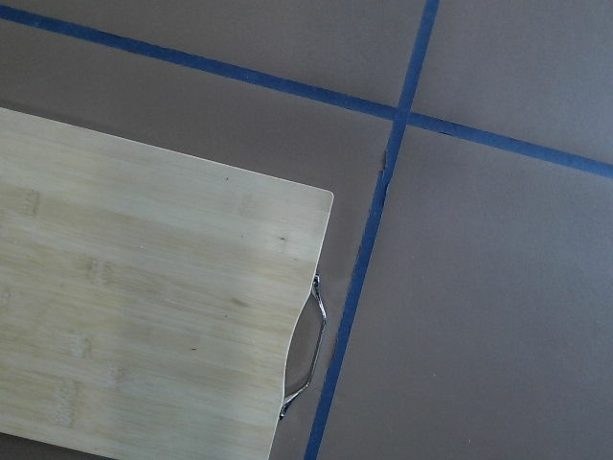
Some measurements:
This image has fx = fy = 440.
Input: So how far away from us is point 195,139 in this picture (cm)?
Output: 34.5 centimetres.
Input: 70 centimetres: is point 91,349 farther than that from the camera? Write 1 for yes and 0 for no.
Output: 0
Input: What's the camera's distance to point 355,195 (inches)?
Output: Approximately 13.8 inches.
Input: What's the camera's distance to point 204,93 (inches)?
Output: I'd say 13.6 inches.
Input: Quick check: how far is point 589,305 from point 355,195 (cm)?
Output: That's roughly 21.2 centimetres.
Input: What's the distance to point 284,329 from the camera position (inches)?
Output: The camera is 13.5 inches from point 284,329.
